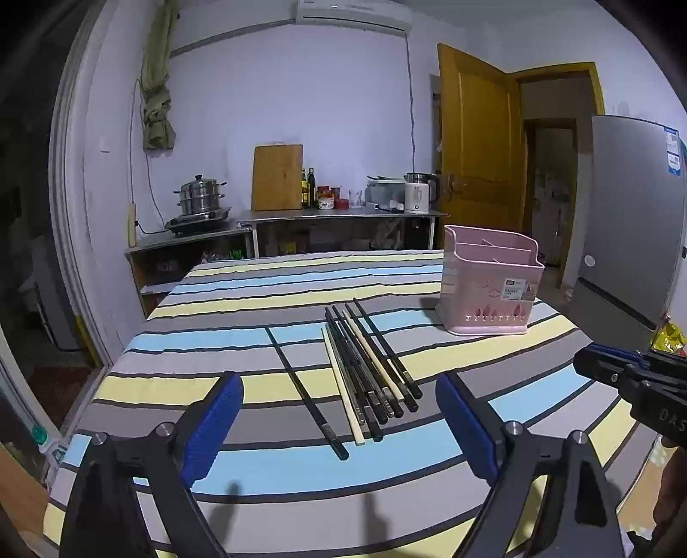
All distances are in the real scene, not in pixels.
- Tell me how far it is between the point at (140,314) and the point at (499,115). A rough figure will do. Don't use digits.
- Two hundred sixty-eight centimetres
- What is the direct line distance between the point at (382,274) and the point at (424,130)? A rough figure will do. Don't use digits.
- One hundred sixty-six centimetres
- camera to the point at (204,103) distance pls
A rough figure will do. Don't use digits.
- One hundred twenty centimetres
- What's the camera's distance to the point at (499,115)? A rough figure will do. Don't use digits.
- One hundred twenty-seven centimetres
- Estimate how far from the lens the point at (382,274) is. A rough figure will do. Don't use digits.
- Fifty-six centimetres
